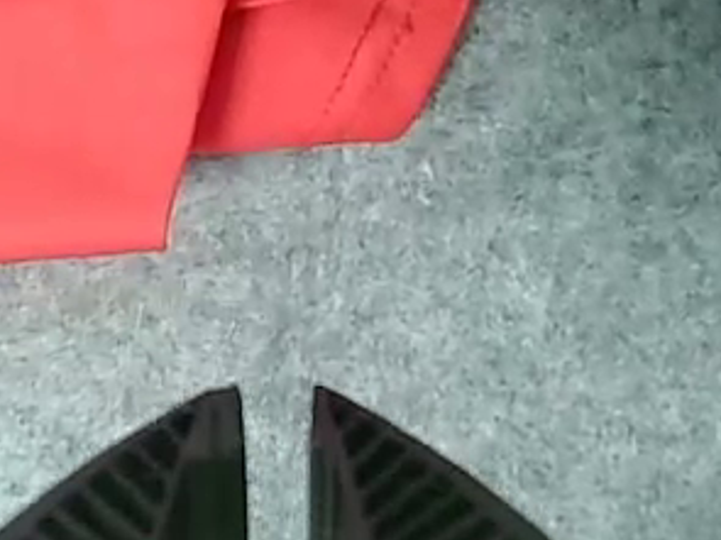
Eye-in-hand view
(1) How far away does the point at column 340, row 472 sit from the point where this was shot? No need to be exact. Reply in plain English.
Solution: The point at column 340, row 472 appears at a camera distance of 118 millimeters.
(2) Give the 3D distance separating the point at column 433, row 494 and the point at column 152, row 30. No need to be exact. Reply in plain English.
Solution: The estimated distance from the point at column 152, row 30 to the point at column 433, row 494 is 118 millimeters.
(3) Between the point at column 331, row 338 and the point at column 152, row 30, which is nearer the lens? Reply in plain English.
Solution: Comparing the point at column 152, row 30 with the point at column 331, row 338, the nearer to the camera is the point at column 152, row 30.
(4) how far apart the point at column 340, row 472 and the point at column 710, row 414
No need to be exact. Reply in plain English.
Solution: In the real scene, the point at column 340, row 472 and the point at column 710, row 414 are separated by 134 millimeters, point to point.
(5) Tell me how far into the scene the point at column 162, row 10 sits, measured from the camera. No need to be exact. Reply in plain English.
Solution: The camera sees the point at column 162, row 10 at a depth of 198 millimeters.
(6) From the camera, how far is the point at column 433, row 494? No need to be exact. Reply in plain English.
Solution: The scene depth at the point at column 433, row 494 is 113 millimeters.
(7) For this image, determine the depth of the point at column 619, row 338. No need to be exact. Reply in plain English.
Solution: Along the camera's viewing axis, the point at column 619, row 338 is 229 millimeters out.
